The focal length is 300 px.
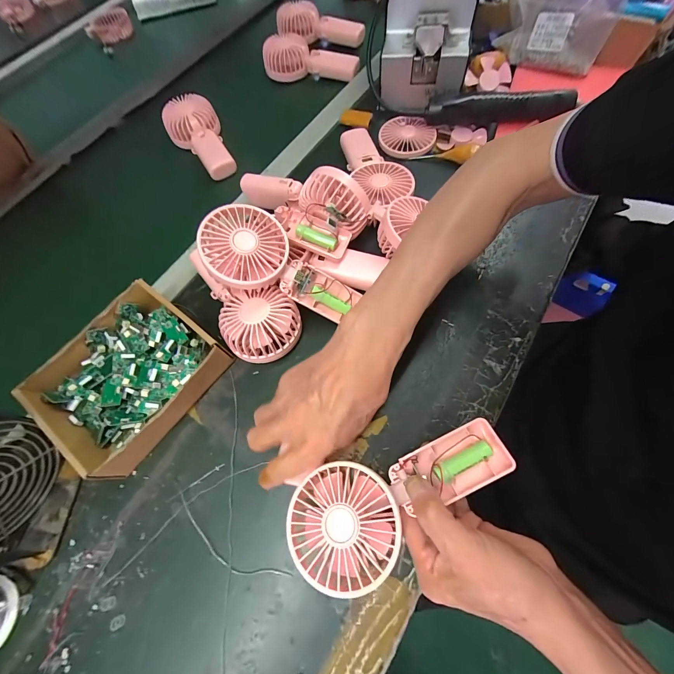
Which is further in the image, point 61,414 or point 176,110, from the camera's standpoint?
point 176,110

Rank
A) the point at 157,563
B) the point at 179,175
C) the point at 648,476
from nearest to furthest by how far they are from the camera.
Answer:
the point at 648,476
the point at 157,563
the point at 179,175

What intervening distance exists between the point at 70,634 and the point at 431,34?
0.78 metres

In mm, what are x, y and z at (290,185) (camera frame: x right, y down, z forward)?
(-59, -193, 387)

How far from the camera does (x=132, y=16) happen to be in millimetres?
740

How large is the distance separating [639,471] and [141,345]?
0.49 m

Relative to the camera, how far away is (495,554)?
19.9cm

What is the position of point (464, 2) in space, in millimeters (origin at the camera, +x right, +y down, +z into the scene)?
(169, -445, 403)

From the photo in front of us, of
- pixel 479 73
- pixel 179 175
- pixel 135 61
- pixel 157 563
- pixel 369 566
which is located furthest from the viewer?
pixel 135 61

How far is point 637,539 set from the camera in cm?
23.3

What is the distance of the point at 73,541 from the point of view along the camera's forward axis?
29.4 centimetres

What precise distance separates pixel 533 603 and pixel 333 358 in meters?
0.20

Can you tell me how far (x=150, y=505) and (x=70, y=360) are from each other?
179 millimetres

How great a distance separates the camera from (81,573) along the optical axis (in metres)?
0.28

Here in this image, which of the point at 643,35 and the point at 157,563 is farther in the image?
the point at 643,35

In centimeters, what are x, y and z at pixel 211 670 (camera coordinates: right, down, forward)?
(-10.3, 27.4, 25.0)

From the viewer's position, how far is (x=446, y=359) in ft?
1.10

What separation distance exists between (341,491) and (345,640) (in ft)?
0.39

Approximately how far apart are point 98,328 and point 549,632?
0.46m

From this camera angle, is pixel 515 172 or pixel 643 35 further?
pixel 643 35

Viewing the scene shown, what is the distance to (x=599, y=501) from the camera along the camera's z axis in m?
0.26

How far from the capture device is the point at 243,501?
296 mm

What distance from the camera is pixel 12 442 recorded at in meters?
0.28
